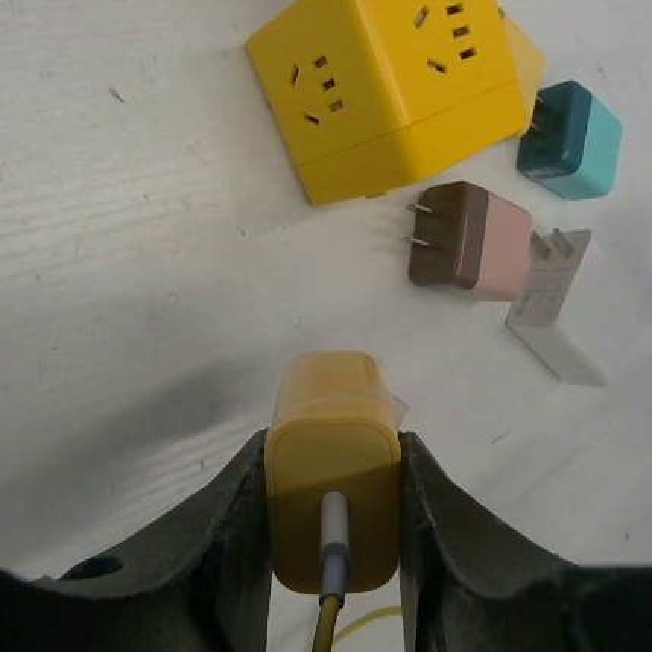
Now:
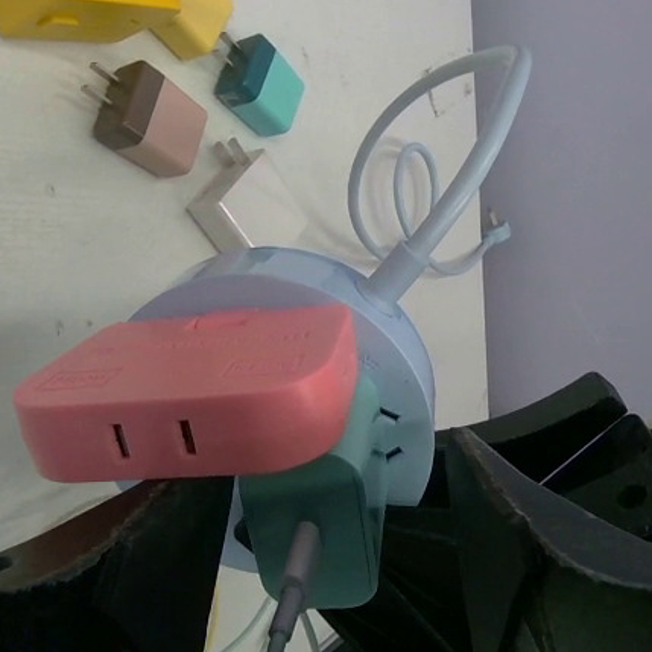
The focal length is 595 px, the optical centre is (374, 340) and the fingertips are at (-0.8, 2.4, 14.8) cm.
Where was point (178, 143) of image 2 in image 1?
[508, 269]
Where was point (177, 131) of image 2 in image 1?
[506, 255]
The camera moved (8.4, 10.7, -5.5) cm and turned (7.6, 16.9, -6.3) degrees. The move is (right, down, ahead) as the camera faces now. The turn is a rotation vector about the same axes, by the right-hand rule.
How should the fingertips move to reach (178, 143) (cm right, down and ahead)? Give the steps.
In image 1: (508, 269)
Lens distortion: small
Corrected for the turn = (508, 269) rotated by (-7.6, -16.9, 6.3) degrees = (333, 355)
Shift in y = 355 - 143 = 212 px
Pixels from centre = 355 - 340 = 15 px
Depth = (focal length × move down - pixels from centre × move ahead) / shift = (595 × 10.7 - 15 × (-5.5)) / 212 = (6366.5 - (-82.5)) / 212 = 6449 / 212 = 30.4 cm
Right of the camera ≈ -10.1 cm
Down from the camera ≈ -10.2 cm
Offset = (right, down, depth) - fingertips = (-10.1, -10.2, 30.4) - (-0.8, 2.4, 14.8) = (-9.3, -12.6, 15.6) cm
Between the fingers? no
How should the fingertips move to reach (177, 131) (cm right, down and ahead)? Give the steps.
In image 1: (506, 255)
Lens distortion: small
Corrected for the turn = (506, 255) rotated by (-7.6, -16.9, 6.3) degrees = (332, 341)
Shift in y = 341 - 131 = 210 px
Pixels from centre = 341 - 340 = 1 px
Depth = (focal length × move down - pixels from centre × move ahead) / shift = (595 × 10.7 - 1 × (-5.5)) / 210 = (6366.5 - (-5.5)) / 210 = 6372 / 210 = 30.3 cm
Right of the camera ≈ -10.2 cm
Down from the camera ≈ -10.8 cm
Offset = (right, down, depth) - fingertips = (-10.2, -10.8, 30.3) - (-0.8, 2.4, 14.8) = (-9.4, -13.2, 15.5) cm
Between the fingers? no
